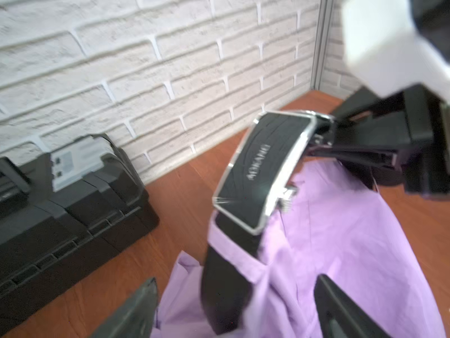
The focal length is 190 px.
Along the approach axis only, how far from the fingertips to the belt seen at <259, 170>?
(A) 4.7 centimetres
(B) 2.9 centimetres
A
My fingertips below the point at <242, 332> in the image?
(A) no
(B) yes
A
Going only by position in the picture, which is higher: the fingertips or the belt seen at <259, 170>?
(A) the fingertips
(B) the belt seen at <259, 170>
B
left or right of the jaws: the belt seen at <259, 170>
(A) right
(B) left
A
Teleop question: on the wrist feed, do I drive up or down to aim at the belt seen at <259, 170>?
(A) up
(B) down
A
